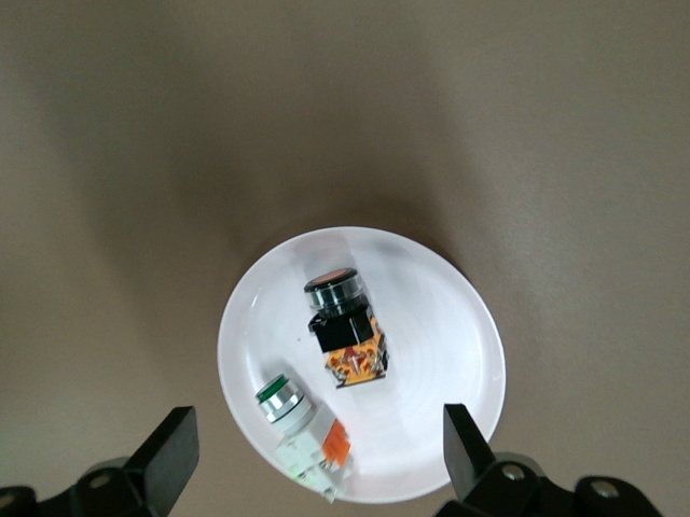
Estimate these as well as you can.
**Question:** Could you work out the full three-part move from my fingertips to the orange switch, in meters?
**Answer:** right by 0.010, then up by 0.009, then forward by 0.085

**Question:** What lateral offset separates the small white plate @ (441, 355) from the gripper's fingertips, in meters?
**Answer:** right by 0.071

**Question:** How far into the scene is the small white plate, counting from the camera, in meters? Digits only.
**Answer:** 0.264

